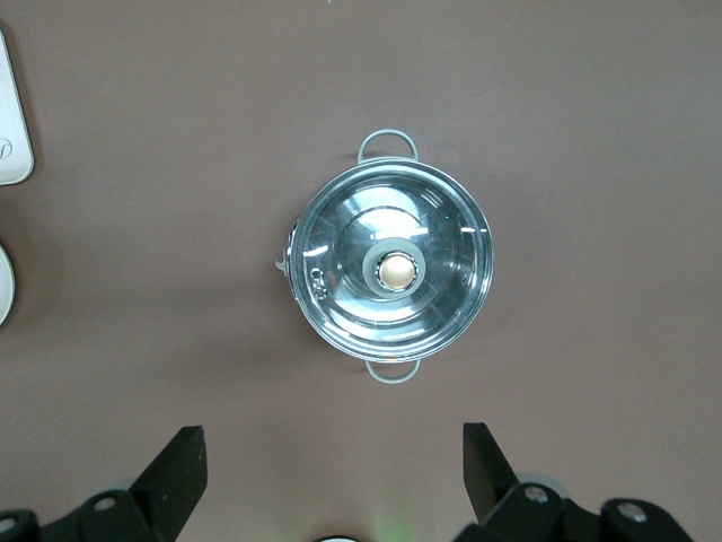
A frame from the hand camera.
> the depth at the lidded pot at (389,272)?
That's 18.1 inches.
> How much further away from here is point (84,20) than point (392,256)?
by 4.7 inches
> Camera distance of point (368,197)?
22.5 inches.
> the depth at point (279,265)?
21.4 inches, roughly.
